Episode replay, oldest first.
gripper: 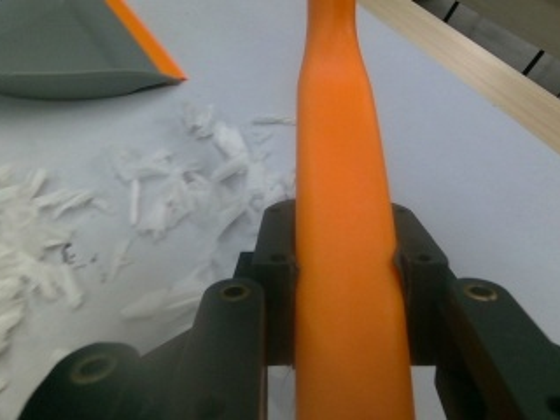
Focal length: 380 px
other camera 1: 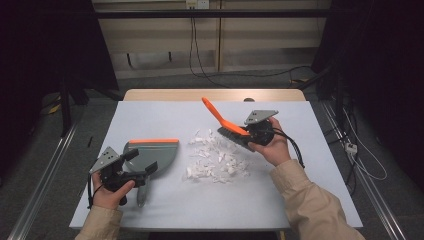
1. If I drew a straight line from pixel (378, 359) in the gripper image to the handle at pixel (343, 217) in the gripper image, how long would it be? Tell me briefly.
My estimate is 1.2 inches.
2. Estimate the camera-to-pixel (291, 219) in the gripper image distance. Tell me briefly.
Pixel (291, 219) in the gripper image sits about 3.9 inches away.
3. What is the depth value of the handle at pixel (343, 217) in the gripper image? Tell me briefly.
Maybe 3.4 inches.
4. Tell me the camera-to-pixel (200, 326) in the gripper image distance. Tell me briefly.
Its depth is about 2.5 inches.
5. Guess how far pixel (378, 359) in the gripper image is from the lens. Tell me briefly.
Depth: 2.8 inches.
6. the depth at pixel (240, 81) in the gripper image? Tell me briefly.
Roughly 11.0 inches from the viewpoint.
